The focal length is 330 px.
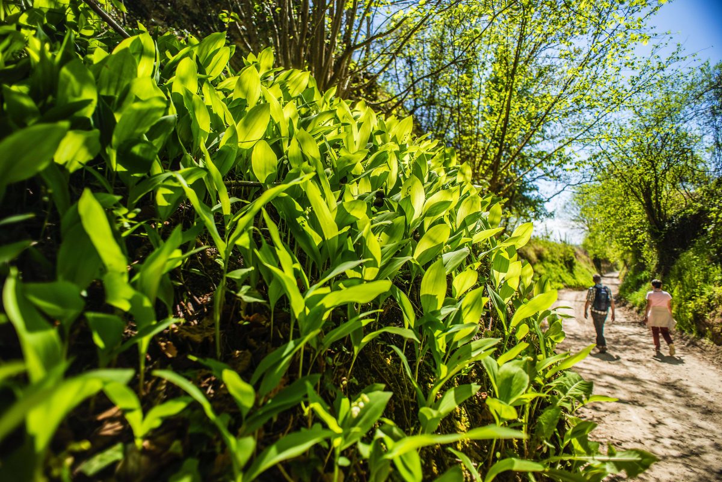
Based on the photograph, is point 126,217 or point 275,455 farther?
point 126,217

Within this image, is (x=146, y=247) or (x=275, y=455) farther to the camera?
(x=146, y=247)

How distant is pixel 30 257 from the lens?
77 cm

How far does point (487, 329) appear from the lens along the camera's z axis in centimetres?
190

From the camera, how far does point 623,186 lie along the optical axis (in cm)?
1759

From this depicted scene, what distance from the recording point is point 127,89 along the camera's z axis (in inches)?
35.9

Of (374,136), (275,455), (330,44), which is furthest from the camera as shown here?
(330,44)

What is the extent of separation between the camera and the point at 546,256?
20.7 metres

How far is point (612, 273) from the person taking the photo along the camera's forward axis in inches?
1943

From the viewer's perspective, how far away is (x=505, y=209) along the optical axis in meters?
9.88

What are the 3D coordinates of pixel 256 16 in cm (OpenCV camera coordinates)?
(-180, -386, 566)

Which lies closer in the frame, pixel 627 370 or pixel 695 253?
pixel 627 370

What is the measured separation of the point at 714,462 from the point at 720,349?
7007 millimetres

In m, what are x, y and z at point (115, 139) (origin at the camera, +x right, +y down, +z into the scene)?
(-0.64, -0.26, 0.86)

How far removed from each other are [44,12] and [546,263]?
73.9 ft

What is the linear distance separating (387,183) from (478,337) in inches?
38.6

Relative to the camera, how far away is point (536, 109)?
28.1 feet

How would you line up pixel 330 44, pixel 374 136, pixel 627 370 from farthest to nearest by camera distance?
1. pixel 627 370
2. pixel 330 44
3. pixel 374 136

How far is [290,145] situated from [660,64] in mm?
12716

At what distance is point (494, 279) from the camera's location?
1618mm

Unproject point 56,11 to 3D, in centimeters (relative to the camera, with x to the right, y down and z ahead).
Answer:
(-142, -107, 153)

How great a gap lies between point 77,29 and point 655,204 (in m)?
22.1

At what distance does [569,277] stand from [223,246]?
2579cm
